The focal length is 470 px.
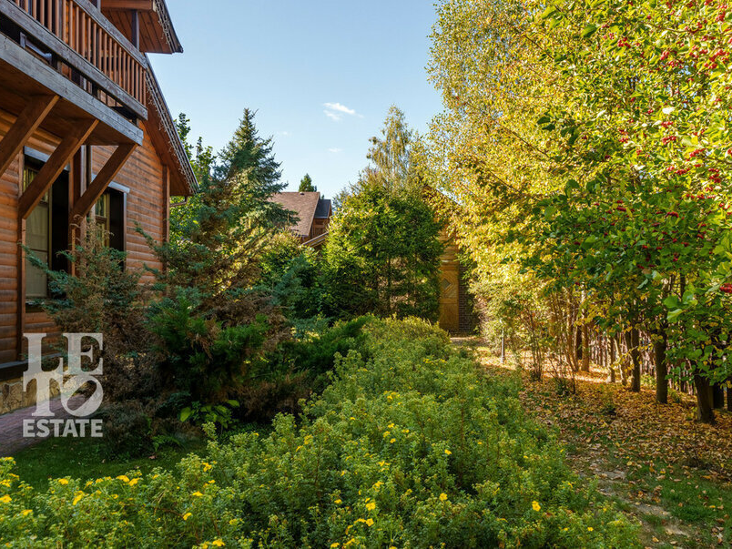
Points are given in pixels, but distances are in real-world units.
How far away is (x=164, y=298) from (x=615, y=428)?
5668 mm

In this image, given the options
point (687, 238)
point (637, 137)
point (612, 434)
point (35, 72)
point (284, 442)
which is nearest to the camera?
point (284, 442)

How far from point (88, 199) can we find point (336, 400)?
18.0 ft

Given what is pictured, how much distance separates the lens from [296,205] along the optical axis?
3141 centimetres

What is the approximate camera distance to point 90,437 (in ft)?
14.8

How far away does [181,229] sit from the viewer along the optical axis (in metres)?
6.12

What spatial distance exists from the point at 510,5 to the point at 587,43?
743 centimetres

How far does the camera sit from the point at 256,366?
4825mm

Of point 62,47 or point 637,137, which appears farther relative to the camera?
point 62,47

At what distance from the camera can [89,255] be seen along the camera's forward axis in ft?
15.7

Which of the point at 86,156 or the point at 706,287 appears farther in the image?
the point at 86,156

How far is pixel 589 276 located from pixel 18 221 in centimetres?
675

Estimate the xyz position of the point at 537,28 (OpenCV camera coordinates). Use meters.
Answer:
(2.63, -3.76, 7.02)

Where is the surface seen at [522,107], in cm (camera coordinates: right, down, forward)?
(278, -296, 817)

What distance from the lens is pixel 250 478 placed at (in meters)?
2.14

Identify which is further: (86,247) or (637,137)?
(86,247)

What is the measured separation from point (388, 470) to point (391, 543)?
37 cm

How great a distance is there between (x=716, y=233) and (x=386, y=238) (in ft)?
36.8

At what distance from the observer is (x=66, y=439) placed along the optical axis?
4516mm

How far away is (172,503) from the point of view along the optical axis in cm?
200

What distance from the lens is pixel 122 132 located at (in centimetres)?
660

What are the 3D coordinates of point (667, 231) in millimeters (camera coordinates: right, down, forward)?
(2134, -302, 3182)

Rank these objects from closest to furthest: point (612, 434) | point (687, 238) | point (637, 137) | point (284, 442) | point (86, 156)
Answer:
point (284, 442) → point (687, 238) → point (637, 137) → point (612, 434) → point (86, 156)
